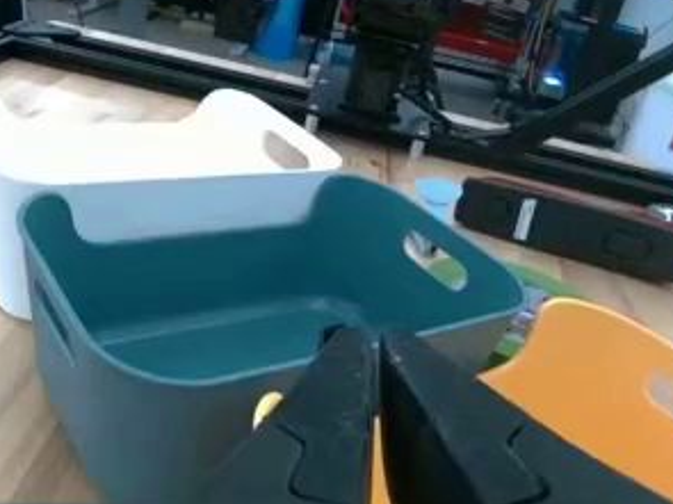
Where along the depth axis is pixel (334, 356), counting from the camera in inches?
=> Along the camera's viewing axis, pixel (334, 356) is 3.7 inches out.
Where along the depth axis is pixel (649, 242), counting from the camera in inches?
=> Along the camera's viewing axis, pixel (649, 242) is 22.7 inches out.
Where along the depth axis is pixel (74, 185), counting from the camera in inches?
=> Along the camera's viewing axis, pixel (74, 185) is 12.9 inches out.
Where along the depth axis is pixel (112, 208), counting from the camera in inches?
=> Along the camera's viewing axis, pixel (112, 208) is 13.6 inches out.
